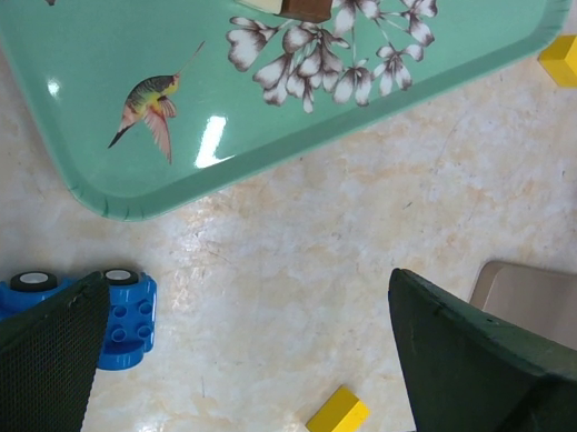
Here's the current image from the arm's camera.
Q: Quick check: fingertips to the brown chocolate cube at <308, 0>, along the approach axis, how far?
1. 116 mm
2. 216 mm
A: 2
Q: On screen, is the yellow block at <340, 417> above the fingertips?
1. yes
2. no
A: 2
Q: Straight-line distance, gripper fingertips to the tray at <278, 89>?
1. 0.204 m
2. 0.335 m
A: 1
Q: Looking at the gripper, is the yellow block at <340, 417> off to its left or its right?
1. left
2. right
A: 2
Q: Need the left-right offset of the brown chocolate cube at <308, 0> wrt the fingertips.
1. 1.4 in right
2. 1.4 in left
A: 1
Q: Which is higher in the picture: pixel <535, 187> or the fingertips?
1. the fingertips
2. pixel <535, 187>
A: 2
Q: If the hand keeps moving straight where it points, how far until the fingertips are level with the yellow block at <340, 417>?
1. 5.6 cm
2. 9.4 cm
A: 1
